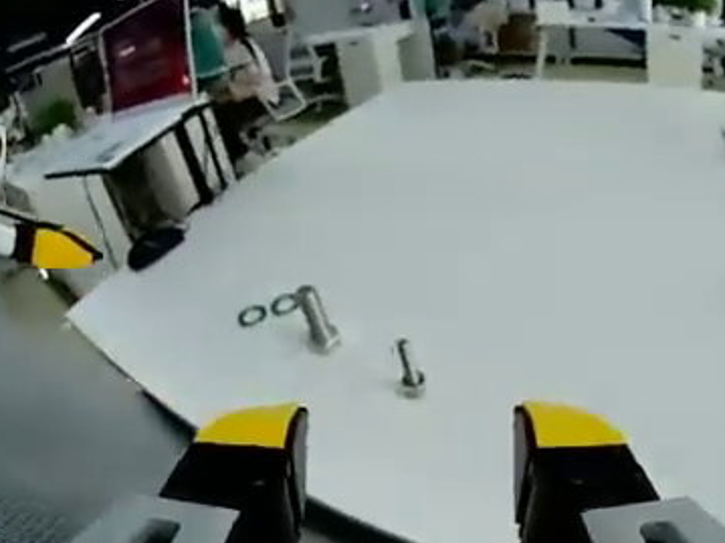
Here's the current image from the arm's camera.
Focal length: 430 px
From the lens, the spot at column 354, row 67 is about 138.4 inches away.
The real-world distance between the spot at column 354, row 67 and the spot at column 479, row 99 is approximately 115.0 inches.
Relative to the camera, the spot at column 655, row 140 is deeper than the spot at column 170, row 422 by 9.7 inches.
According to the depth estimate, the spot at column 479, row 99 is 38.3 inches from the camera.
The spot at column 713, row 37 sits 70.7 inches from the camera.
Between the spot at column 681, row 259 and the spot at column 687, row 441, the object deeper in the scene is the spot at column 681, row 259.
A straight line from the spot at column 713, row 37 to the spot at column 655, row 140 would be 98.7 inches long.
